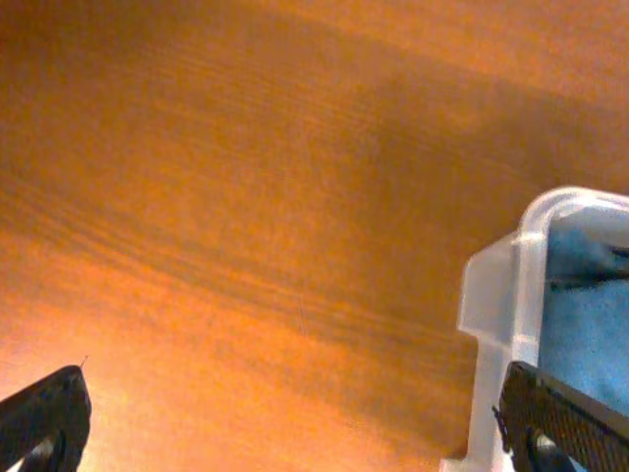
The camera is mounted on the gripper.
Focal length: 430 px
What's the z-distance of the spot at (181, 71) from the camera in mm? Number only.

390

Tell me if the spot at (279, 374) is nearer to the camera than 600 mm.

yes

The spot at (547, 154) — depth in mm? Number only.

394

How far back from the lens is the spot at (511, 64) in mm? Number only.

409

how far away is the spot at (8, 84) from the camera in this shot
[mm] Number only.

379

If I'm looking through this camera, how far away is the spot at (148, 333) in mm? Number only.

347

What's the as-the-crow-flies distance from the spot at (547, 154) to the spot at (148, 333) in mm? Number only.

386

